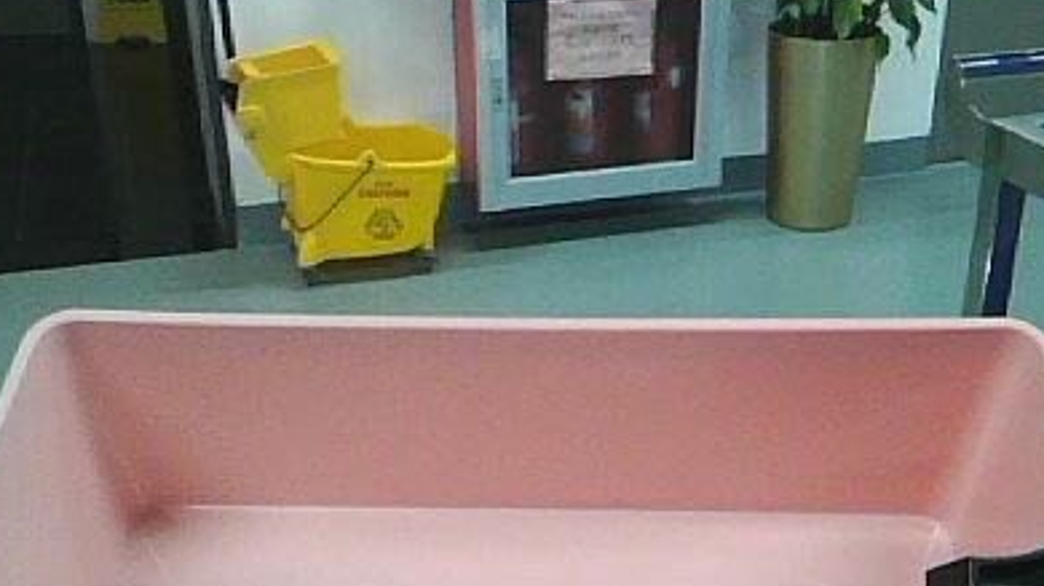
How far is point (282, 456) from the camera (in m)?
0.46
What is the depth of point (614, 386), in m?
0.44
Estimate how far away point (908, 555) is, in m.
0.48
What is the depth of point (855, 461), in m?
0.47
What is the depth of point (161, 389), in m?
0.43
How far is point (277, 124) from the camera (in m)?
3.06
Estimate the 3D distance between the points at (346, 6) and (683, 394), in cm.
311.4
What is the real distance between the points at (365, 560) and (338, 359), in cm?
8.5
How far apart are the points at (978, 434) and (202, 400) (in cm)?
26.4
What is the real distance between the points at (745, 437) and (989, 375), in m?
0.08
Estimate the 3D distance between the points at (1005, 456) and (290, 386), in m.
0.24
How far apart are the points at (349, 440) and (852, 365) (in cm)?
17.3
